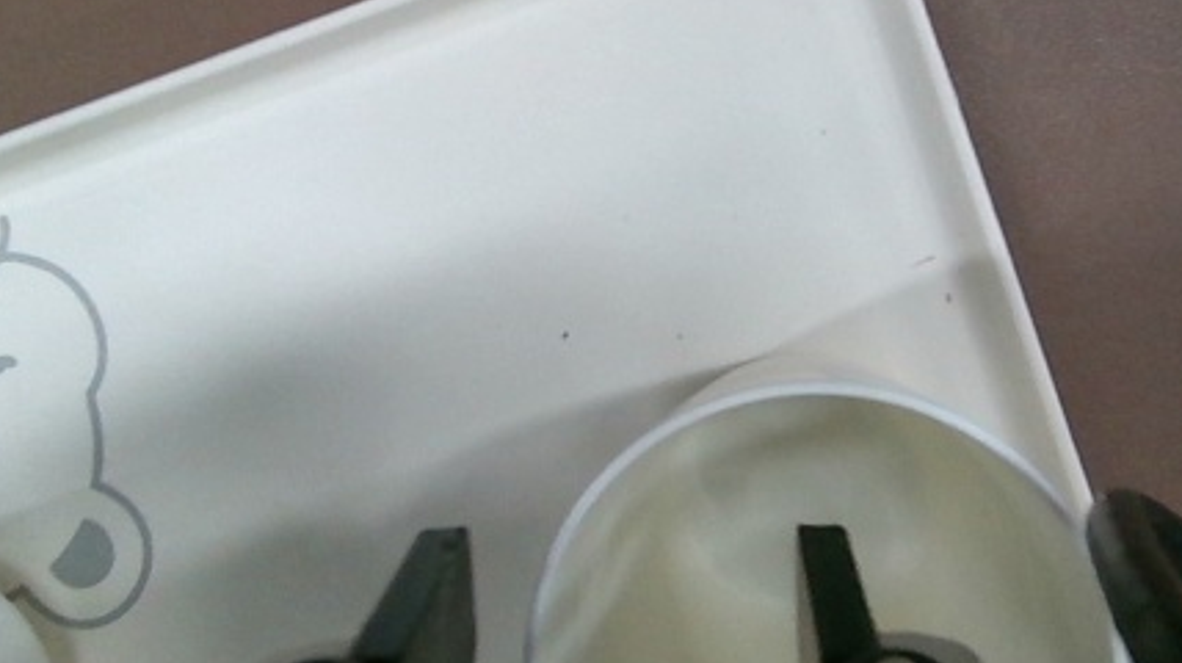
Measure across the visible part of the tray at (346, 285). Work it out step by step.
True size ~ 22.3 cm
Opposite edges: (10, 587), (994, 224)
Size in the image = sqrt((994 - 10)**2 + (587 - 224)**2) = 1049 px
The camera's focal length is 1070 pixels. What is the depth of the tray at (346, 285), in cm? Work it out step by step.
Distance from the camera = focal length * true size / size in the image = 1070 * 22.3 / 1049 = 22.7 cm
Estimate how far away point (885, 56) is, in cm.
21.5
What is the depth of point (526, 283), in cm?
22.1
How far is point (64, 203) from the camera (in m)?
0.227
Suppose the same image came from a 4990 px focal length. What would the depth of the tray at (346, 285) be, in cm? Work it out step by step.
Distance from the camera = focal length * true size / size in the image = 4990 * 22.3 / 1049 = 106.1 cm
